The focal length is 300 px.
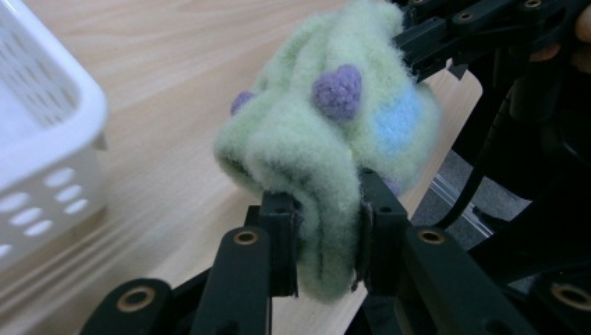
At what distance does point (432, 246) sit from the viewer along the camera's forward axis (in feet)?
0.22

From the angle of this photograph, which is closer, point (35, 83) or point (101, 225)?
point (35, 83)

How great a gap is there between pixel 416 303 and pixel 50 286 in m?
0.15

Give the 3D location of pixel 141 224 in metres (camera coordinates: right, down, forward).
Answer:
(-0.081, 0.030, 0.159)

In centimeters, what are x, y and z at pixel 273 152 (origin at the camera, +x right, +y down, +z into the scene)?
(-0.6, -0.4, 8.3)

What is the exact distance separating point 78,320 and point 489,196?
1412mm

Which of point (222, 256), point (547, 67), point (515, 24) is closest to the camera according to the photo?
point (222, 256)

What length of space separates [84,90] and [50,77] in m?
0.03

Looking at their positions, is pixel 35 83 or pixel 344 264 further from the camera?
pixel 35 83

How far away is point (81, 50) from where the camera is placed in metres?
0.20

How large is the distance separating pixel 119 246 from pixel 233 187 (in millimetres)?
69

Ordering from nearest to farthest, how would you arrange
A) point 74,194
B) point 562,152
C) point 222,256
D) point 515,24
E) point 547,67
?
point 222,256, point 74,194, point 515,24, point 547,67, point 562,152

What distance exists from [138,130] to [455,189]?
117.6 cm

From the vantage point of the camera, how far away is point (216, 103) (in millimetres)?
219

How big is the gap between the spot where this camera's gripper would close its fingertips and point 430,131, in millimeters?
48

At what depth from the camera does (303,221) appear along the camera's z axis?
88 mm

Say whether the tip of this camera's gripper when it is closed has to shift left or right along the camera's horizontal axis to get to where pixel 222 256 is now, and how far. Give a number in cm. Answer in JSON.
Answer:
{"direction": "left", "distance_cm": 2.6}

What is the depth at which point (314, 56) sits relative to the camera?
10.5cm

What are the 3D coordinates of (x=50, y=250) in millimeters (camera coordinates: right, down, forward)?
(-113, 39, 138)

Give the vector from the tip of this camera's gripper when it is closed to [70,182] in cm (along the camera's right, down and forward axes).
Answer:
(-9.7, -0.1, 0.2)

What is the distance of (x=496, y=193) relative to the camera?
4.087 feet

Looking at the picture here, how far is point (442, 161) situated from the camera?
10.93 inches

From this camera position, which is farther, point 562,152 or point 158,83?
point 562,152

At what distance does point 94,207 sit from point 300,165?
11.9 cm

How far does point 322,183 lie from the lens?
0.275 feet

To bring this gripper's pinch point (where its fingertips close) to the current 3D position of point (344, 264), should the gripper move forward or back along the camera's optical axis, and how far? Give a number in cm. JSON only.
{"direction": "back", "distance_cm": 2.2}

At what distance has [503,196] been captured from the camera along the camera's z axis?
1257mm
